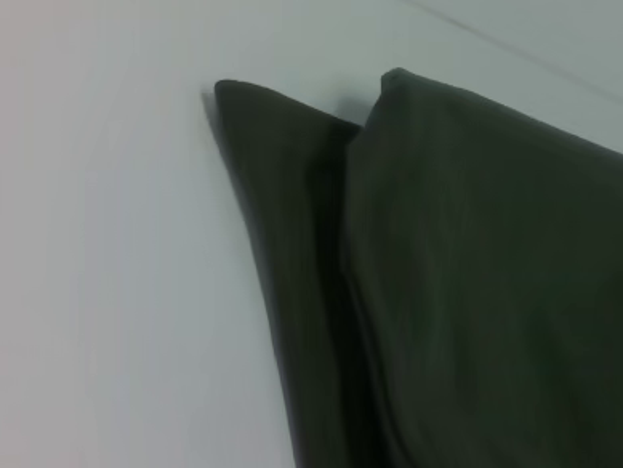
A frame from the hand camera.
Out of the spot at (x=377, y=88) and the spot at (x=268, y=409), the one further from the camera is the spot at (x=377, y=88).
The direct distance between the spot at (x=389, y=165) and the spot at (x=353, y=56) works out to 58 millimetres.
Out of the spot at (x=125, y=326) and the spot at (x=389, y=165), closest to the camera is the spot at (x=125, y=326).
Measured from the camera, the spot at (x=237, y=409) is 217 millimetres away.
